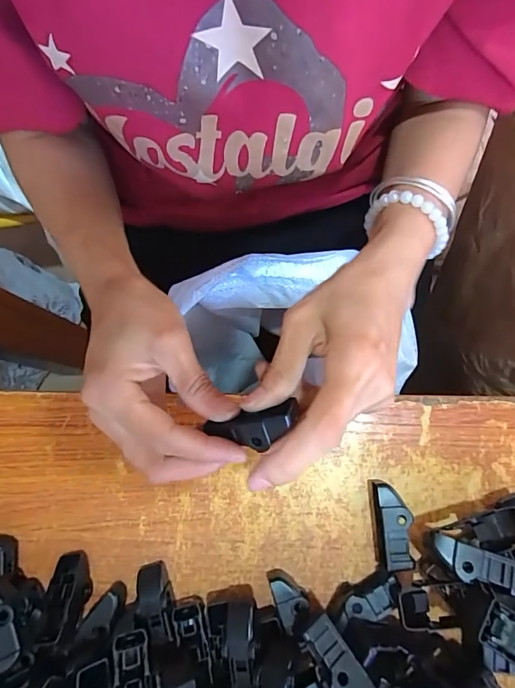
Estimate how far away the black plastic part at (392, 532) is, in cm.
26.2
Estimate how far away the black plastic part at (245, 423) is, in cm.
21.7
